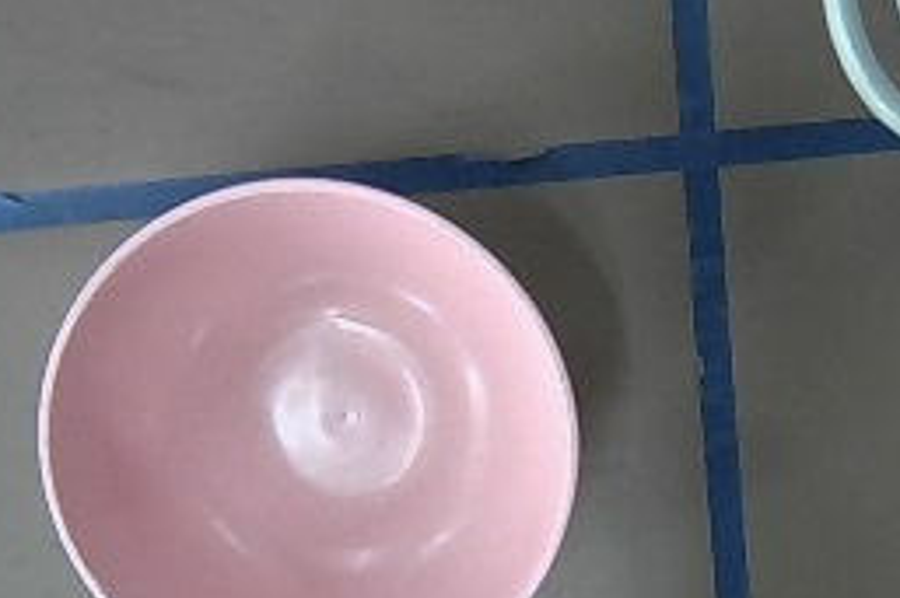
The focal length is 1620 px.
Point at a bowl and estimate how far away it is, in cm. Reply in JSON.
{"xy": [309, 410], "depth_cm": 45.0}
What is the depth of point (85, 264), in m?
0.449
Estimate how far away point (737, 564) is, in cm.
47.2
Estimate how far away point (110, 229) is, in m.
0.447
